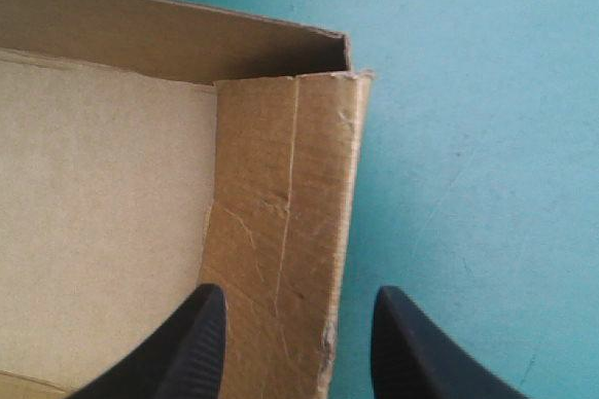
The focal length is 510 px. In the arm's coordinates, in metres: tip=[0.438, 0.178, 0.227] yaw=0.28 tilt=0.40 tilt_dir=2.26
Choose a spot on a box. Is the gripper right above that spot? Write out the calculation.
Box: pixel (162, 147)
Where the gripper would land: (337, 252)
Offset right in the image: about -0.090 m
Offset up in the image: about 0.051 m
Image right, in the arm's axes = (cos(yaw), sin(yaw)) = (cos(0.28), sin(0.28)) = (0.961, 0.276)
Image up, in the arm's axes = (-sin(yaw), cos(yaw)) = (-0.276, 0.961)
Move = offset right * image right + offset up * image up = -0.090 * (0.961, 0.276) + 0.051 * (-0.276, 0.961) = (-0.101, 0.024) m
New position = tip + move = (0.438, 0.178) + (-0.101, 0.024) = (0.337, 0.202) m
Distance to move = sqrt((-0.101)^2 + 0.024^2) = 0.104 m
Lined up (within 0.02 m)? 0.104 >= 0.02, so no
